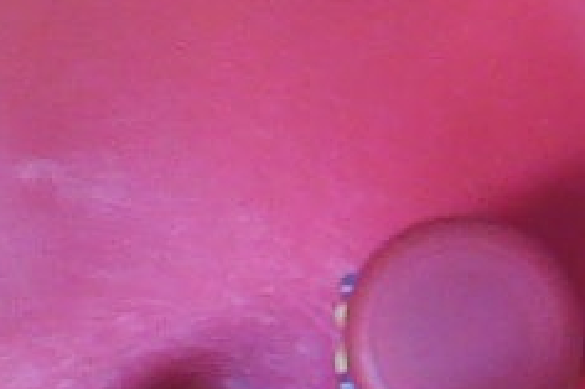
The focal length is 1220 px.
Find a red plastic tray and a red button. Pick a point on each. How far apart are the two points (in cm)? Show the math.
Red plastic tray: at (40, 90), depth ≈ 25.9 cm
Red button: at (464, 320), depth ≈ 18.7 cm
Offset in the image plane ≈ 10.0 cm
Depth offset = 25.9 - 18.7 = 7.2 cm
Distance = √(offset in the image plane² + depth offset²) = √(10.0² + 7.2²) = 12.3 cm
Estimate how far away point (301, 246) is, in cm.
26.1
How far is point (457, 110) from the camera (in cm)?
26.2
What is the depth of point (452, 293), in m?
0.187
